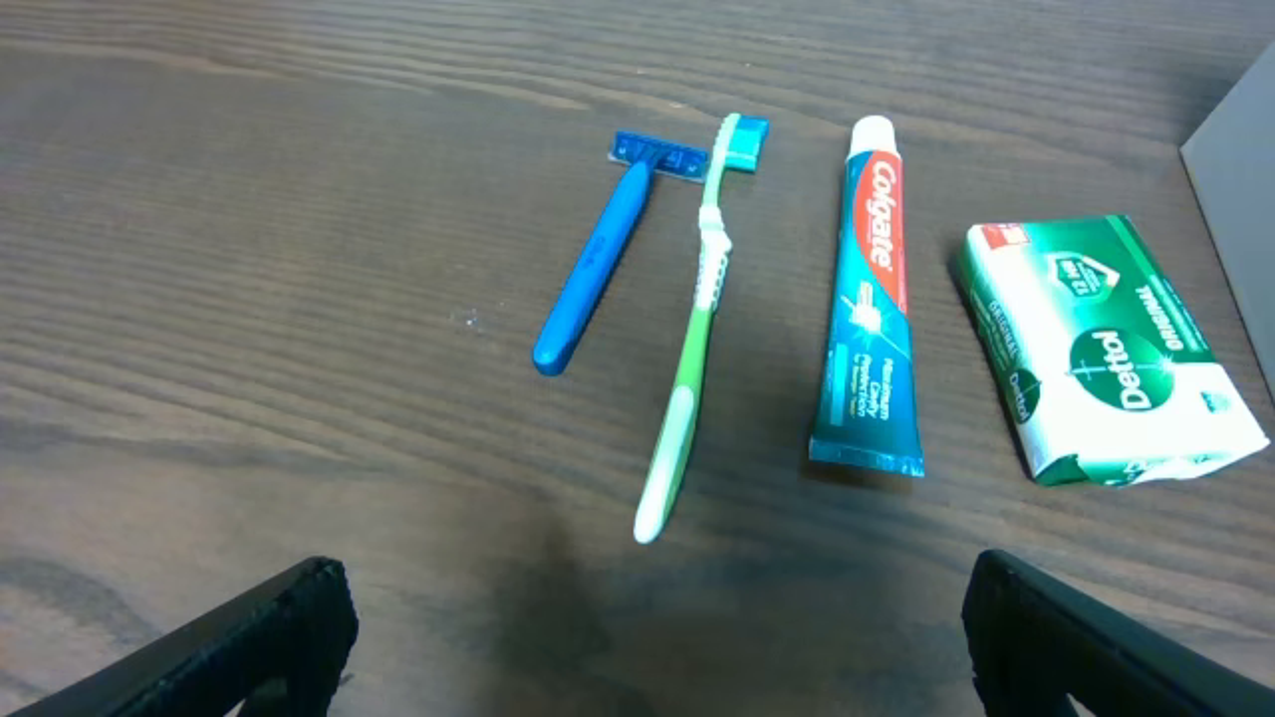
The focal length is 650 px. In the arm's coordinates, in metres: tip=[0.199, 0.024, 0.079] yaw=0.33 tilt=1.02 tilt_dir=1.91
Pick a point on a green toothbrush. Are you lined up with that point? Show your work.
Green toothbrush: pixel (742, 136)
Going straight down, the gripper lands at: (644, 670)
Gap right in the image ≈ 0.039 m
Gap up in the image ≈ 0.197 m
Image right, in the arm's axes = (cos(yaw), sin(yaw)) = (cos(0.33), sin(0.33)) = (0.946, 0.324)
Image up, in the arm's axes = (-sin(yaw), cos(yaw)) = (-0.324, 0.946)
Move = gap right × image right + gap up × image up = 0.039 × (0.946, 0.324) + 0.197 × (-0.324, 0.946) = (-0.027, 0.199) m
New position = tip + move = (0.199, 0.024) + (-0.027, 0.199) = (0.172, 0.223) m
Distance to move = √((-0.027)² + 0.199²) = 0.201 m
Lined up (within 0.02 m)? 0.201 ≥ 0.02, so no
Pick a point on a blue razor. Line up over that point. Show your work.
Blue razor: pixel (652, 156)
Going straight down, the gripper lands at: (644, 670)
Gap right in the image ≈ 0.003 m
Gap up in the image ≈ 0.189 m
Image right, in the arm's axes = (cos(yaw), sin(yaw)) = (cos(0.33), sin(0.33)) = (0.946, 0.324)
Image up, in the arm's axes = (-sin(yaw), cos(yaw)) = (-0.324, 0.946)
Move = gap right × image right + gap up × image up = 0.003 × (0.946, 0.324) + 0.189 × (-0.324, 0.946) = (-0.058, 0.180) m
New position = tip + move = (0.199, 0.024) + (-0.058, 0.180) = (0.141, 0.204) m
Distance to move = √((-0.058)² + 0.180²) = 0.189 m
Already lined up (within 0.02 m)? 0.189 ≥ 0.02, so no
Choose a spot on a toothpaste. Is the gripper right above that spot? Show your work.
Toothpaste: pixel (865, 435)
Going straight down, the gripper lands at: (644, 670)
Gap right in the image ≈ 0.066 m
Gap up in the image ≈ 0.064 m
Image right, in the arm's axes = (cos(yaw), sin(yaw)) = (cos(0.33), sin(0.33)) = (0.946, 0.324)
Image up, in the arm's axes = (-sin(yaw), cos(yaw)) = (-0.324, 0.946)
Move = gap right × image right + gap up × image up = 0.066 × (0.946, 0.324) + 0.064 × (-0.324, 0.946) = (0.042, 0.082) m
New position = tip + move = (0.199, 0.024) + (0.042, 0.082) = (0.241, 0.106) m
Distance to move = √(0.042² + 0.082²) = 0.092 m
Lined up (within 0.02 m)? 0.092 ≥ 0.02, so no
